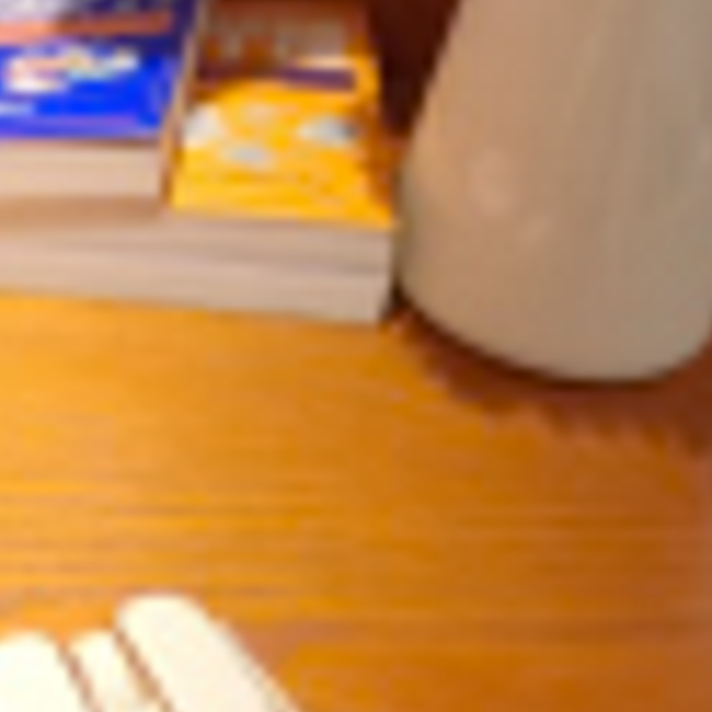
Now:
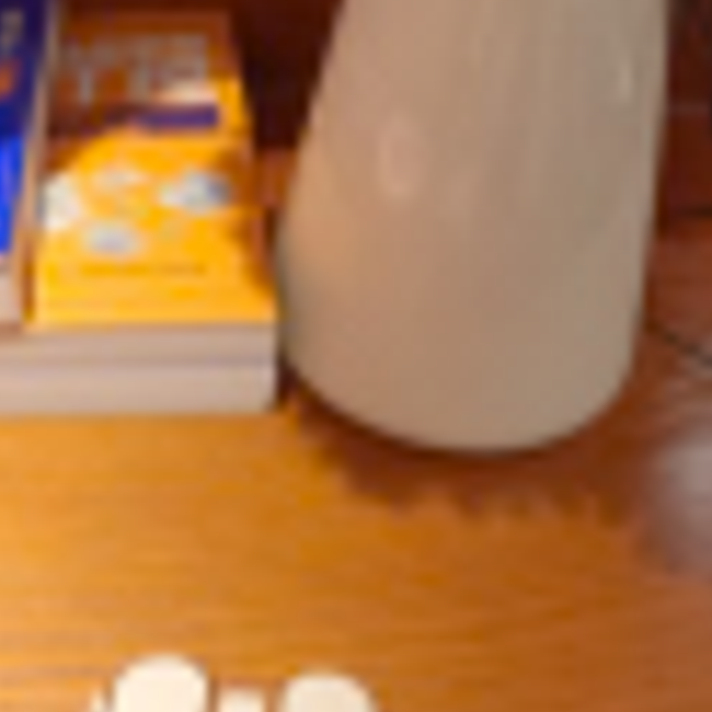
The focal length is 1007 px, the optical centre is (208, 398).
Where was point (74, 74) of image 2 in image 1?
[222, 36]
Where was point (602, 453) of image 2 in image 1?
[688, 398]
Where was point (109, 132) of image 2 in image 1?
[251, 80]
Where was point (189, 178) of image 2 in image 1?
[322, 119]
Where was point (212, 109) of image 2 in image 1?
[347, 73]
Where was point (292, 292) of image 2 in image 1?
[410, 214]
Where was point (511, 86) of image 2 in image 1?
[619, 18]
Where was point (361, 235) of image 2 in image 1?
[479, 153]
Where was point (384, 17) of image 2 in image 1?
out of view
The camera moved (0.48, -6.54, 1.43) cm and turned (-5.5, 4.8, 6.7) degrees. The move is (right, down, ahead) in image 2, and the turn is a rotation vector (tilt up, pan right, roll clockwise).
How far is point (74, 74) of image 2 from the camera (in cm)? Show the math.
Match in image 1: (222, 36)
Lens distortion: too large to triangulate
Estimated depth ≈ 39.4 cm
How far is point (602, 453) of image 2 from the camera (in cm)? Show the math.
Match in image 1: (688, 398)
Lens distortion: too large to triangulate
Estimated depth ≈ 31.0 cm
